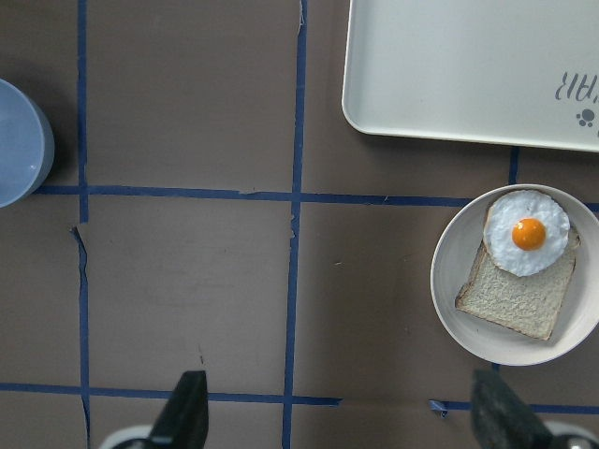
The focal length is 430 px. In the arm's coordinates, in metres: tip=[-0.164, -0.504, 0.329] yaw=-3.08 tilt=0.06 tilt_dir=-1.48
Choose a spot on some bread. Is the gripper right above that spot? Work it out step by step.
Bread: at (525, 304)
Where the gripper would land: (316, 261)
Error right in the image ≈ 0.228 m
Error up in the image ≈ -0.048 m
Image right, in the arm's axes = (cos(yaw), sin(yaw)) = (cos(-3.08), sin(-3.08)) = (-0.998, -0.062)
Image up, in the arm's axes = (-sin(yaw), cos(yaw)) = (0.062, -0.998)
Move = error right * image right + error up * image up = 0.228 * (-0.998, -0.062) + (-0.048) * (0.062, -0.998) = (-0.231, 0.034) m
Goal = tip + move = (-0.164, -0.504) + (-0.231, 0.034) = (-0.395, -0.470) m
Distance to move = sqrt((-0.231)^2 + 0.034^2) = 0.233 m
Lined up (within 0.02 m)? 0.233 >= 0.02, so no
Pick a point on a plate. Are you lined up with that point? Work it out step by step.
Plate: at (500, 345)
Where the gripper would land: (316, 261)
Error right in the image ≈ 0.204 m
Error up in the image ≈ -0.097 m
Image right, in the arm's axes = (cos(yaw), sin(yaw)) = (cos(-3.08), sin(-3.08)) = (-0.998, -0.062)
Image up, in the arm's axes = (-sin(yaw), cos(yaw)) = (0.062, -0.998)
Move = error right * image right + error up * image up = 0.204 * (-0.998, -0.062) + (-0.097) * (0.062, -0.998) = (-0.210, 0.084) m
Goal = tip + move = (-0.164, -0.504) + (-0.210, 0.084) = (-0.374, -0.420) m
Distance to move = sqrt((-0.210)^2 + 0.084^2) = 0.226 m
Lined up (within 0.02 m)? 0.226 >= 0.02, so no
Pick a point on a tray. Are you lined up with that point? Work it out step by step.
Tray: at (474, 70)
Where the gripper would land: (316, 261)
Error right in the image ≈ 0.176 m
Error up in the image ≈ 0.208 m
Image right, in the arm's axes = (cos(yaw), sin(yaw)) = (cos(-3.08), sin(-3.08)) = (-0.998, -0.062)
Image up, in the arm's axes = (-sin(yaw), cos(yaw)) = (0.062, -0.998)
Move = error right * image right + error up * image up = 0.176 * (-0.998, -0.062) + 0.208 * (0.062, -0.998) = (-0.163, -0.218) m
Goal = tip + move = (-0.164, -0.504) + (-0.163, -0.218) = (-0.327, -0.722) m
Distance to move = sqrt((-0.163)^2 + (-0.218)^2) = 0.272 m
Lined up (within 0.02 m)? 0.272 >= 0.02, so no
